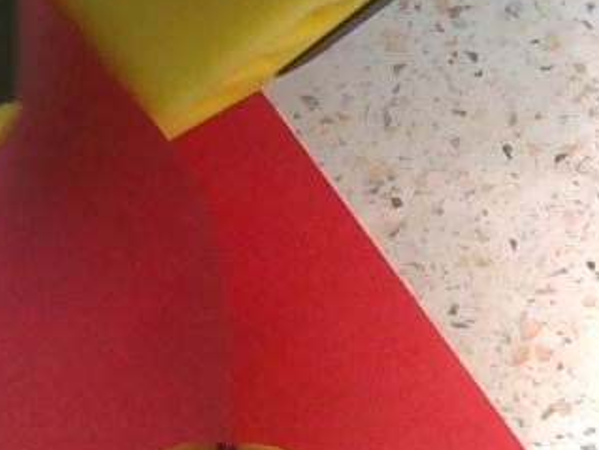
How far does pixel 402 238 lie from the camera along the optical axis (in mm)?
140

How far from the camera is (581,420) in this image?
135 millimetres

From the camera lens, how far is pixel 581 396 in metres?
0.135

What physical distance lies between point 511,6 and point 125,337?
97 millimetres

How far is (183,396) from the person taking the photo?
0.465ft

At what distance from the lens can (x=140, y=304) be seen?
0.142 m

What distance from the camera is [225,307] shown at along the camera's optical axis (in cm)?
14.2

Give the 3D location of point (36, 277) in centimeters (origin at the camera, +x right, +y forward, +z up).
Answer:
(-5.3, 14.5, -1.1)

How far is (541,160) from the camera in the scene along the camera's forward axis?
0.453ft

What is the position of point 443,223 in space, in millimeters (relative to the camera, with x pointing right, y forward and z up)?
(26, 140, 0)

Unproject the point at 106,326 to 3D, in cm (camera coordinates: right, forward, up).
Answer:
(-3.8, 14.3, -2.0)

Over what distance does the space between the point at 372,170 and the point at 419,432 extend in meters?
0.049

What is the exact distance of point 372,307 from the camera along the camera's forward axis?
140 mm

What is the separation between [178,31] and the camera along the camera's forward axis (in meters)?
0.087

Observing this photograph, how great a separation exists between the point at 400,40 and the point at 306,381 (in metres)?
0.068

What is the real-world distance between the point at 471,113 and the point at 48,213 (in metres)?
0.084

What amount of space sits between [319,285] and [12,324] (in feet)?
0.208
